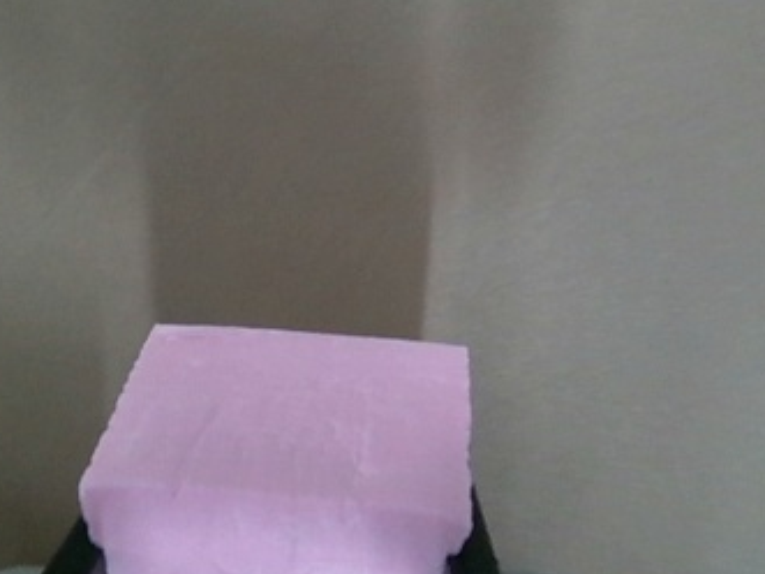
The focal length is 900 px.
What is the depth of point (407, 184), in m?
0.22
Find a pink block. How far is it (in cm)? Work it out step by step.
Location: (276, 487)
Endpoints: (100, 546), (458, 546)
Size in the image = 458 - 100 = 358 px
Real size ≈ 5.4 cm
Depth = focal length · real size / size in the image = 900 · 5.4 / 358 = 13.6 cm
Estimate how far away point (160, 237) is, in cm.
23.2
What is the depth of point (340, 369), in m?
0.16
